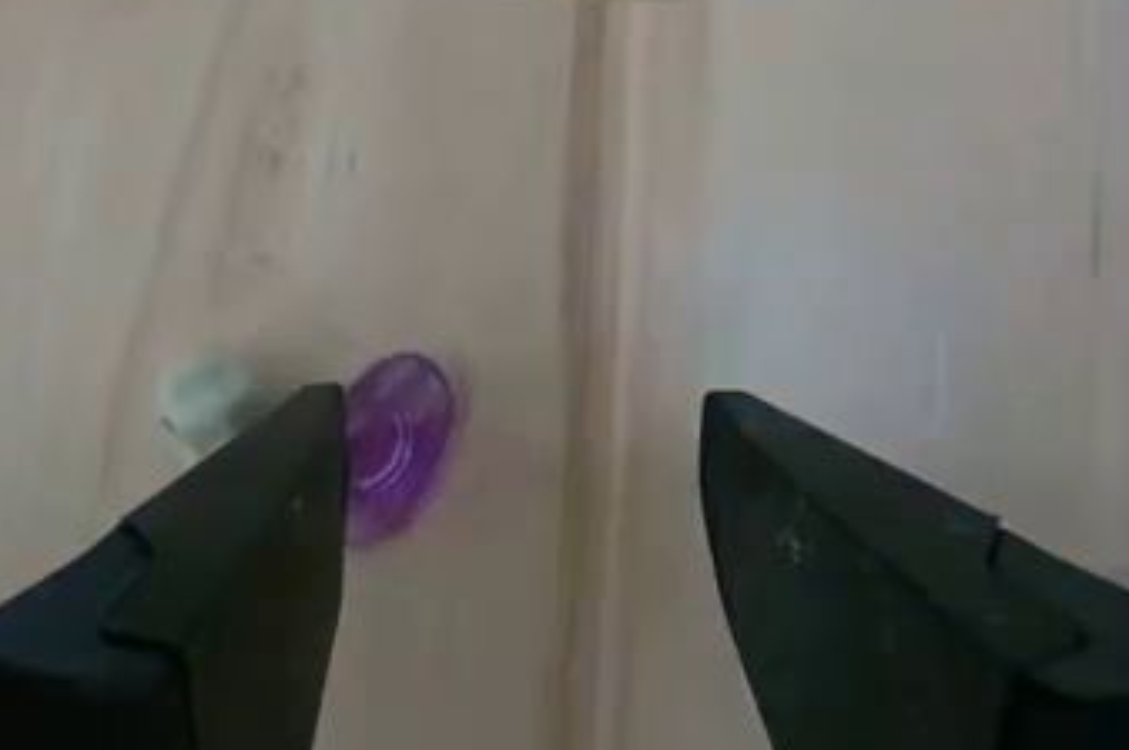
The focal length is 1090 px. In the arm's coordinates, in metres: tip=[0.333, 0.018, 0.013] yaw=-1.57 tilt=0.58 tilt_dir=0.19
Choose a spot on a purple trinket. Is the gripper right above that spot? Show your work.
Purple trinket: pixel (393, 440)
Spot straight below the gripper: (535, 444)
Gap right in the picture ≈ -0.017 m
Gap up in the picture ≈ 0.001 m
Picture right, in the arm's axes = (cos(yaw), sin(yaw)) = (cos(-1.57), sin(-1.57)) = (0.001, -1.000)
Picture up, in the arm's axes = (-sin(yaw), cos(yaw)) = (1.000, 0.001)
Move = gap right × picture right + gap up × picture up = -0.017 × (0.001, -1.000) + 0.001 × (1.000, 0.001) = (0.001, 0.017) m
New position = tip + move = (0.333, 0.018) + (0.001, 0.017) = (0.334, 0.035) m
Distance to move = √(0.001² + 0.017²) = 0.017 m
Lined up (within 0.02 m)? 0.017 < 0.02, so yes
